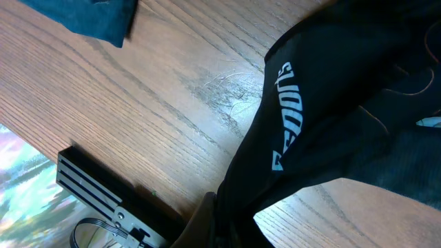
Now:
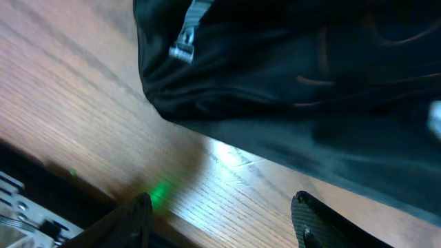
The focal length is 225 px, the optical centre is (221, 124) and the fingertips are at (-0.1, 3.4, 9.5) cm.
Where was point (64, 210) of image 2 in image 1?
[149, 221]
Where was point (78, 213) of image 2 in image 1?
[157, 224]
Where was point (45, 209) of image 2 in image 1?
[136, 219]
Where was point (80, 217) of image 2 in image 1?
[158, 227]
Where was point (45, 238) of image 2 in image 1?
[134, 242]
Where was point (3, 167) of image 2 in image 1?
[109, 187]
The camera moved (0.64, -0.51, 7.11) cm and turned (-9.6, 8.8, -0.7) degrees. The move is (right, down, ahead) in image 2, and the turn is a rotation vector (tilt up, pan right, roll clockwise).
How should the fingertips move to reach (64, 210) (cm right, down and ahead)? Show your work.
Same point in image 1: (149, 221)
Lens distortion: small
Without the rotation = (149, 221) rotated by (9.6, -8.8, 0.7) degrees = (113, 182)
Parallax in x = 113 - 64 = 49 px
Pixels from centre = 113 - 221 = -108 px
Depth = (focal length * move right - pixels from centre * move ahead) / parallax = (225 * 0.64 - (-108) * 7.11) / 49 = (144 - (-767.88)) / 49 = 911.88 / 49 = 18.6 cm
Right of the camera: about -13.2 cm
Down from the camera: about 7.2 cm
Offset = (right, down, depth) - fingertips = (-13.2, 7.2, 18.6) - (-0.1, 3.4, 9.5) = (-13.1, 3.8, 9.1) cm
Would closing now pinch that exact spot? no
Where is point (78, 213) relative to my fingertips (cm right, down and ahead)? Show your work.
Same point in image 1: (157, 224)
Lens distortion: small
Without the rotation = (157, 224) rotated by (9.6, -8.8, 0.7) degrees = (122, 185)
Parallax in x = 122 - 78 = 44 px
Pixels from centre = 122 - 221 = -99 px
Depth = (focal length * move right - pixels from centre * move ahead) / parallax = (225 * 0.64 - (-99) * 7.11) / 44 = (144 - (-703.89)) / 44 = 847.89 / 44 = 19.3 cm
Right of the camera: about -12.5 cm
Down from the camera: about 7.7 cm
Offset = (right, down, depth) - fingertips = (-12.5, 7.7, 19.3) - (-0.1, 3.4, 9.5) = (-12.4, 4.3, 9.8) cm
Would closing now pinch that exact spot? no
